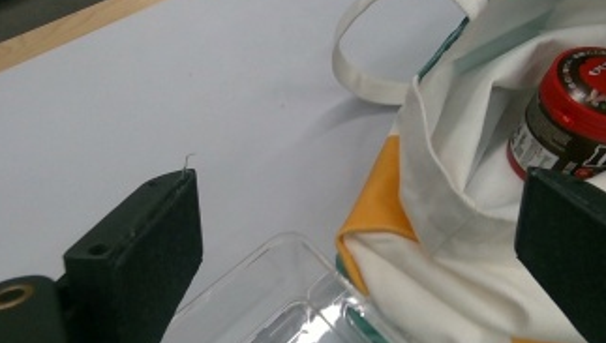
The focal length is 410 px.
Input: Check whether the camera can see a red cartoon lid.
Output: Yep
